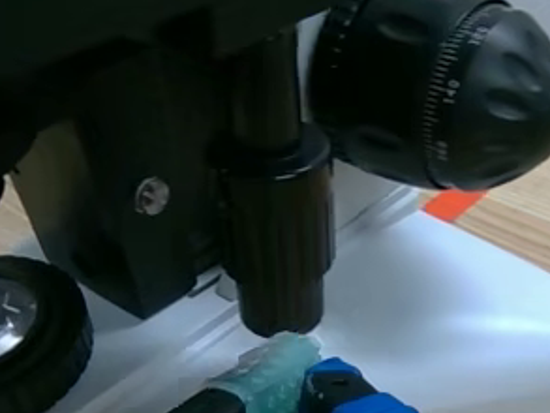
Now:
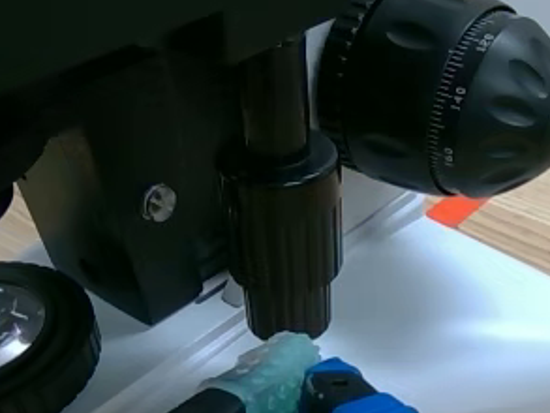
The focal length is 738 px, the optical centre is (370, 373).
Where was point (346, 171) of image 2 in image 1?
[339, 165]
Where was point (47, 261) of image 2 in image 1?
[40, 255]
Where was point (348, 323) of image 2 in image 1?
[342, 316]
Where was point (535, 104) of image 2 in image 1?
[529, 97]
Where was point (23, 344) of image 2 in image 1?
[15, 337]
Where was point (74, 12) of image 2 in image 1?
[63, 4]
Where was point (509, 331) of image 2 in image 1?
[504, 325]
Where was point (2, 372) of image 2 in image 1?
out of view
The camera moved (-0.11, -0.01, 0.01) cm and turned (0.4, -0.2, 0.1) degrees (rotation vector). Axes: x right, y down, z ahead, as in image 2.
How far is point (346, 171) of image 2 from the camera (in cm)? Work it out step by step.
Same point in image 1: (339, 165)
Lens distortion: small
Without the rotation = (339, 165) rotated by (-0.4, 0.2, -0.1) degrees = (341, 171)
Disparity in x = 341 - 346 = -5 px, too small to triangulate
Depth by eye: about 22.9 cm
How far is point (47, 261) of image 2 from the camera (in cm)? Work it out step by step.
Same point in image 1: (40, 255)
Lens distortion: small
Without the rotation = (40, 255) rotated by (-0.4, 0.2, -0.1) degrees = (43, 261)
Disparity in x = 43 - 47 = -4 px, too small to triangulate
Depth by eye: about 24.1 cm
